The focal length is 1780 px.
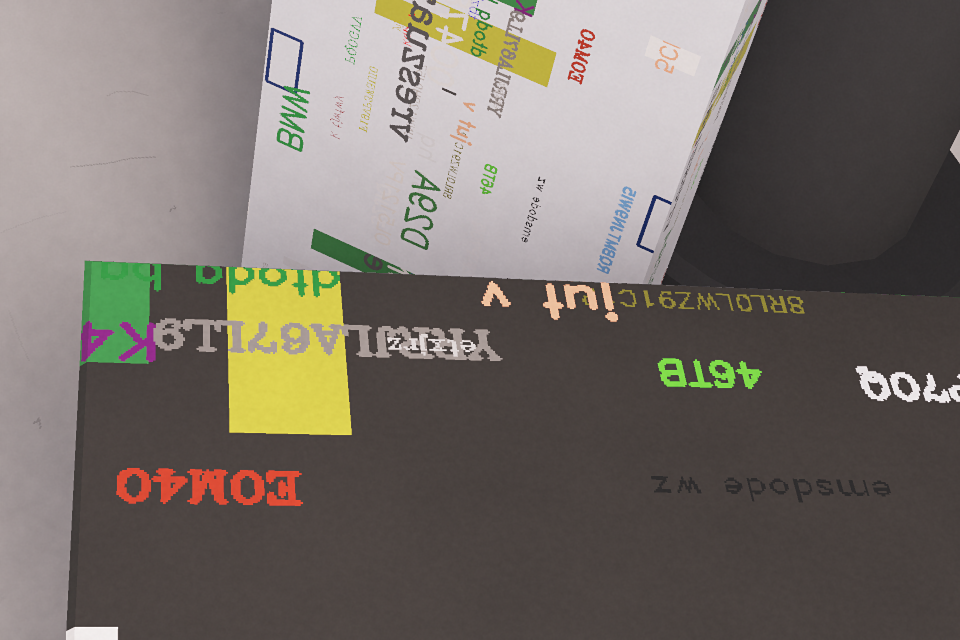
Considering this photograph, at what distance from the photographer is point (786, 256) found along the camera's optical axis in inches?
18.41

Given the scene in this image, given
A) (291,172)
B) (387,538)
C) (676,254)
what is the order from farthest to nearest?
1. (676,254)
2. (291,172)
3. (387,538)

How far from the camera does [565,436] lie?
19.5 cm

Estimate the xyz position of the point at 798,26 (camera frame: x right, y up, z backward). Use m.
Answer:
(0.076, 0.070, -0.423)

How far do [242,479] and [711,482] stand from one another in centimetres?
5.1

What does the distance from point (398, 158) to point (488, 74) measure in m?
0.03

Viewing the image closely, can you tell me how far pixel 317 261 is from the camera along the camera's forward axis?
0.40 meters

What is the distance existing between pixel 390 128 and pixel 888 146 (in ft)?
0.46

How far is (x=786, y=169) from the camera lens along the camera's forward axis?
449 millimetres

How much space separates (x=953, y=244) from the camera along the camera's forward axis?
48.3cm

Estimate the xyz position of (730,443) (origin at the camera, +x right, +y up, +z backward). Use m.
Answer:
(0.028, -0.014, -0.199)

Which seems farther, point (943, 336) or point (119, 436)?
point (943, 336)

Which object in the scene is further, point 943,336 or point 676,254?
point 676,254

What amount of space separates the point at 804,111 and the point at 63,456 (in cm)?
19.8

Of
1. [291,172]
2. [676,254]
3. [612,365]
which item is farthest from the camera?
[676,254]

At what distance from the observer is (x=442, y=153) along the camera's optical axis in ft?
1.18

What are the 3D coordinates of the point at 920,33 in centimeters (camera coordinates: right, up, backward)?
(10.2, 6.6, -41.1)

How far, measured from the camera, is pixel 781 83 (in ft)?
1.43

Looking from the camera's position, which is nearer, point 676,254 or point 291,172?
point 291,172

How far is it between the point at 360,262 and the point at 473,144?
0.162ft

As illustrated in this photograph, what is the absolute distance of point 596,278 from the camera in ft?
1.20

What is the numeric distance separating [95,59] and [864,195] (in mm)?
226

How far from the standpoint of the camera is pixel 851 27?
414mm
